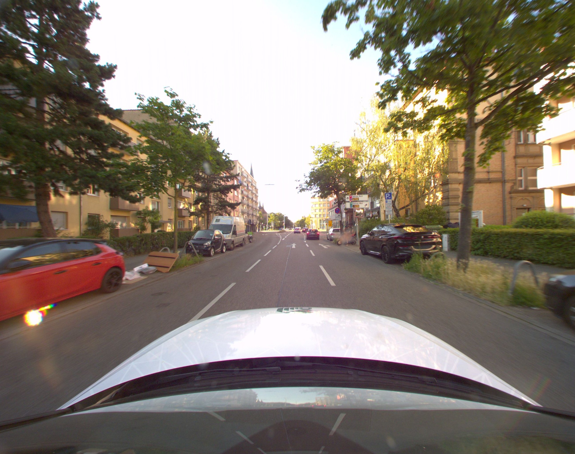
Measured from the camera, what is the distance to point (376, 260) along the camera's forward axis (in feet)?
31.8

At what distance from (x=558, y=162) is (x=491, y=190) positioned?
535 centimetres

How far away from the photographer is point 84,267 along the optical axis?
4.81 m

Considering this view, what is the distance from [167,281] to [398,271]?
7479 mm

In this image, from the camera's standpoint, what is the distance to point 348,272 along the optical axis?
7.13 metres

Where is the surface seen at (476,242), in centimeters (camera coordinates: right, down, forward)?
(894, 79, 1040)

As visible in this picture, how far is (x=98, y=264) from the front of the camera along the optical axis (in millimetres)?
5126

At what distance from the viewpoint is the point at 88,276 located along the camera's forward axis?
490cm

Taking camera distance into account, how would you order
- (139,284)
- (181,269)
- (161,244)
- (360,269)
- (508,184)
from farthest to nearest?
(508,184) → (161,244) → (181,269) → (360,269) → (139,284)

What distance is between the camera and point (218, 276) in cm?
697

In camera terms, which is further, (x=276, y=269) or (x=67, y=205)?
(x=67, y=205)

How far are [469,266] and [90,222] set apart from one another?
929 inches

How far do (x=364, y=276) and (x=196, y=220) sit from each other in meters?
35.8

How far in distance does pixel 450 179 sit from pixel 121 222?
30.4 m

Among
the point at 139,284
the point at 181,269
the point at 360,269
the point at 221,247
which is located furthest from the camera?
the point at 221,247

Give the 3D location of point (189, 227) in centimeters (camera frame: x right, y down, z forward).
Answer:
(-1618, 29, 3422)

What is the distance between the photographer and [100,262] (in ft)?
16.7

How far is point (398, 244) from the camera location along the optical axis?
26.9 feet

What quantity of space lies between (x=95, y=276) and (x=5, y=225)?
14.0 meters

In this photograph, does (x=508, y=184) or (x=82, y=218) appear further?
(x=508, y=184)

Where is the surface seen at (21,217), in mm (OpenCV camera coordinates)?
(-15006, -448, 11966)

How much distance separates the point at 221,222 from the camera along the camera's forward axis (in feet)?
55.0
